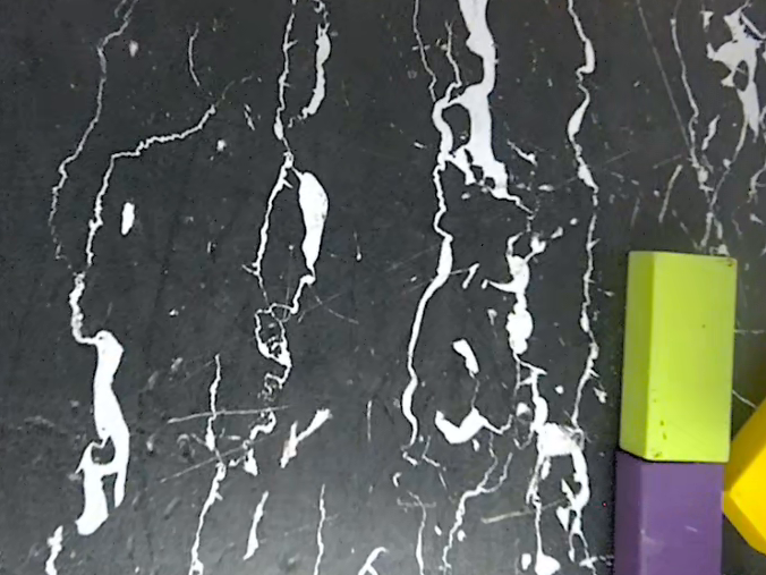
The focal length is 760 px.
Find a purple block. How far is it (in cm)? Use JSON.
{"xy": [664, 491], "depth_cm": 23.5}
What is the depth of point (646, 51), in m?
0.258
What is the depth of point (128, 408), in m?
0.218
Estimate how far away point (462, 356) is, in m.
0.239
